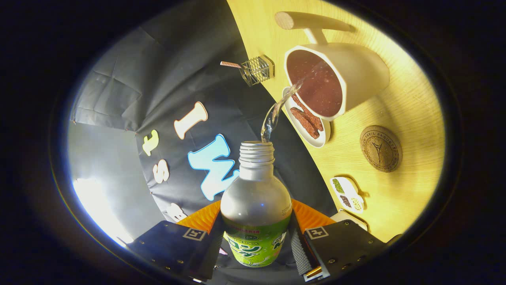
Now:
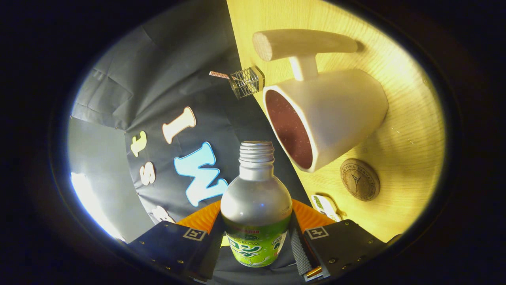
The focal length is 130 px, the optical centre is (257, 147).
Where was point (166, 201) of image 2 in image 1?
[180, 197]
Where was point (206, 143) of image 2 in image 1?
[219, 135]
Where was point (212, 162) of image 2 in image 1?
[226, 154]
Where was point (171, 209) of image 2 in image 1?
[186, 206]
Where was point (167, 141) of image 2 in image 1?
[179, 136]
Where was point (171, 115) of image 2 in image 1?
[182, 111]
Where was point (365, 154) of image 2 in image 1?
[382, 118]
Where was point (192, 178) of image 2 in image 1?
[207, 171]
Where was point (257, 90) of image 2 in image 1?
[267, 77]
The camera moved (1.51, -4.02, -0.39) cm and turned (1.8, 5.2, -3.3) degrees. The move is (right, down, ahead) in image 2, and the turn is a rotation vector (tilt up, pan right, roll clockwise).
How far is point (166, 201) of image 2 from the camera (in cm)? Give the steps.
Match in image 1: (180, 197)
Lens distortion: too large to triangulate
Depth by eye ≈ 63.0 cm
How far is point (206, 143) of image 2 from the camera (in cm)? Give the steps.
Match in image 1: (219, 135)
Lens distortion: small
Corrected for the turn = (219, 135) rotated by (-1.8, -5.2, 3.3) degrees = (207, 136)
Parallax in y = 136 - 143 = -7 px, too small to triangulate
Depth by eye ≈ 66.0 cm
